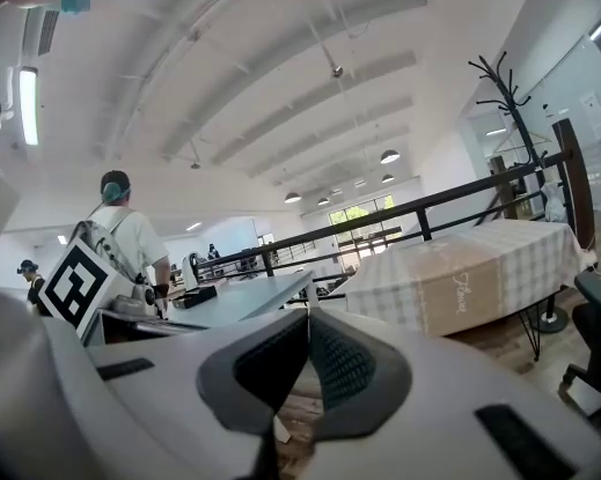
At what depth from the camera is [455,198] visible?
909 millimetres

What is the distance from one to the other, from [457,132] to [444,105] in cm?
60.9

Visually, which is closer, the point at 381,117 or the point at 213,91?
the point at 213,91

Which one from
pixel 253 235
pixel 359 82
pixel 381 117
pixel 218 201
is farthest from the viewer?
pixel 253 235

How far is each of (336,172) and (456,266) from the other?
19.945ft

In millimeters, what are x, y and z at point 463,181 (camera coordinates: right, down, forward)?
(3465, -1188, 2753)

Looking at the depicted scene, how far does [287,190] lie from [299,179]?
2.080ft

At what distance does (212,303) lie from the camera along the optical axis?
1.068m

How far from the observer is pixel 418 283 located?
21.67 inches

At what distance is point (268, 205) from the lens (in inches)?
234.81

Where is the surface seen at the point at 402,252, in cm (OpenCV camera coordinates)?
(59.9, 8.3, 94.9)

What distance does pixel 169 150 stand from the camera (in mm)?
3083

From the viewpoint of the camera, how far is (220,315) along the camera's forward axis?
81.5cm

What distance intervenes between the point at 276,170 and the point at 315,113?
2.263 meters

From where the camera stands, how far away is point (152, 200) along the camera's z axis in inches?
144.72

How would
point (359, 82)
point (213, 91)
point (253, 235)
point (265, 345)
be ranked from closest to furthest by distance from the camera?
point (265, 345) < point (213, 91) < point (359, 82) < point (253, 235)

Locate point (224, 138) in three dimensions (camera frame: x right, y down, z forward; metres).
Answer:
(-1.797, -2.324, 3.509)

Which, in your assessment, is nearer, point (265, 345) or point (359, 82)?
point (265, 345)

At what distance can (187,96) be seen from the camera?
2060 mm

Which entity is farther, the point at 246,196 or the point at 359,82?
the point at 246,196

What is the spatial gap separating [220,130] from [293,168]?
2621 millimetres

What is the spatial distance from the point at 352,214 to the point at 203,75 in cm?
584.6

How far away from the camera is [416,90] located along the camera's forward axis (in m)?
2.720
